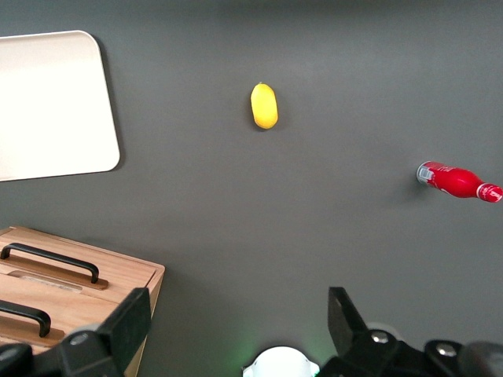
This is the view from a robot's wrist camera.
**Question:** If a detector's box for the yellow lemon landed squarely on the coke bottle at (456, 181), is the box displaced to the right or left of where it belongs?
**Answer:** right

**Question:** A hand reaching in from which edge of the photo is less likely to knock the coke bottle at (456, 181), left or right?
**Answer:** left

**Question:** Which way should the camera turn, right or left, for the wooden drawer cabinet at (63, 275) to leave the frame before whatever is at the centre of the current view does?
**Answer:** right

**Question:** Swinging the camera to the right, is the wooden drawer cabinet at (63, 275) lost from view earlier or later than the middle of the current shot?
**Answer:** earlier

